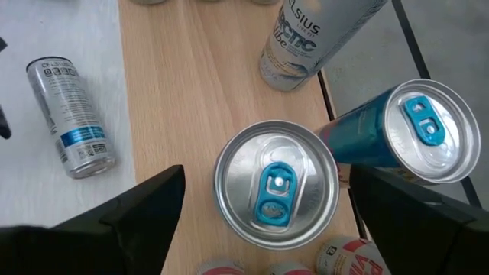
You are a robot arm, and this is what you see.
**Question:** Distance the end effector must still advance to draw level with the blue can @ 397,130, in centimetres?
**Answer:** approximately 1.2 cm

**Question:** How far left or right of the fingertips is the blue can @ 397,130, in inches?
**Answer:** 2.4 in to the right

